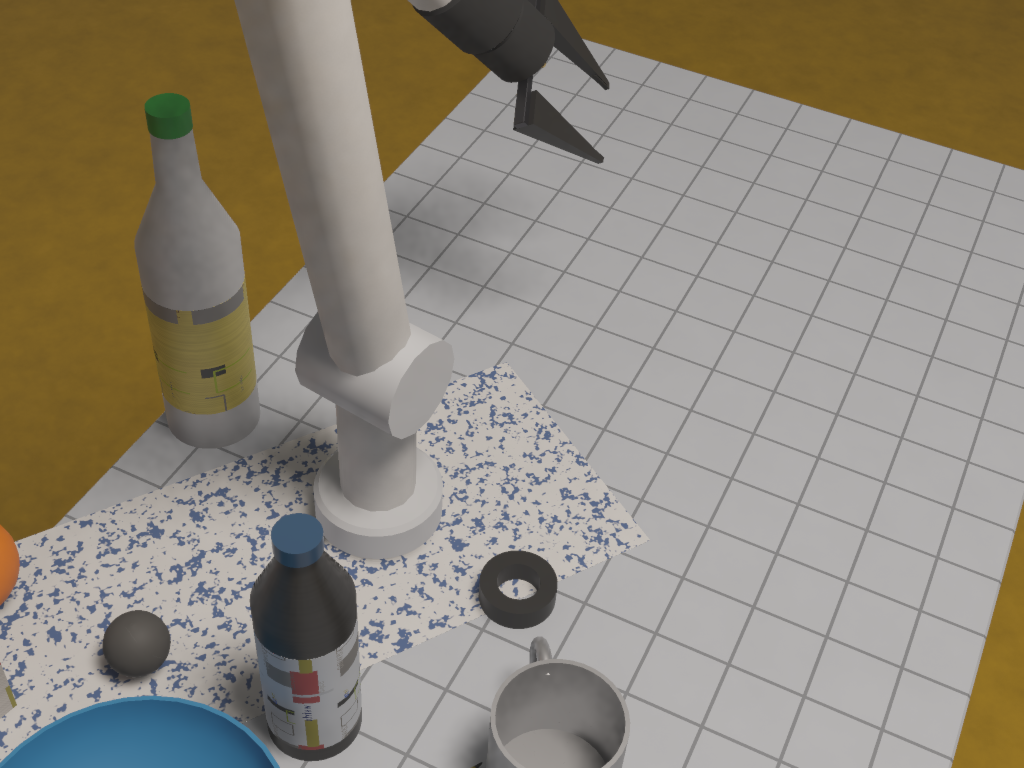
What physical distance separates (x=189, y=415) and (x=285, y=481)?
92 millimetres

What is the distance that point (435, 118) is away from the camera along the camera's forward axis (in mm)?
2558

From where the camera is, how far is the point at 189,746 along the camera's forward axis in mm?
859

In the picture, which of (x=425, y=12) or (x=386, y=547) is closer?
(x=425, y=12)

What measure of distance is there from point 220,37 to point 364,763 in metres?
2.13

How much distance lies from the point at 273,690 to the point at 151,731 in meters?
0.09

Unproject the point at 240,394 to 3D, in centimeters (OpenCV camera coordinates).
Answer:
(-21.5, 0.8, 105.1)

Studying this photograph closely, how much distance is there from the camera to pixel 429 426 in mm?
1105

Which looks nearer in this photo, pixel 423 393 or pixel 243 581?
pixel 423 393

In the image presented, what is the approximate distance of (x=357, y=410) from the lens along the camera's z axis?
0.90 metres

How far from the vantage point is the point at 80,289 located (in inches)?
84.95

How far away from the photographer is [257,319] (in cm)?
118.6

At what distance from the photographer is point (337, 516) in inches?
38.88

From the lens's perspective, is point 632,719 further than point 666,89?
No

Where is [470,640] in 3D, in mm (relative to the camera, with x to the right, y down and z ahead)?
(-30, 185, 959)

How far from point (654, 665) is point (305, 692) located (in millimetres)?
264

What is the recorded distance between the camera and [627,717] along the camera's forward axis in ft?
2.70
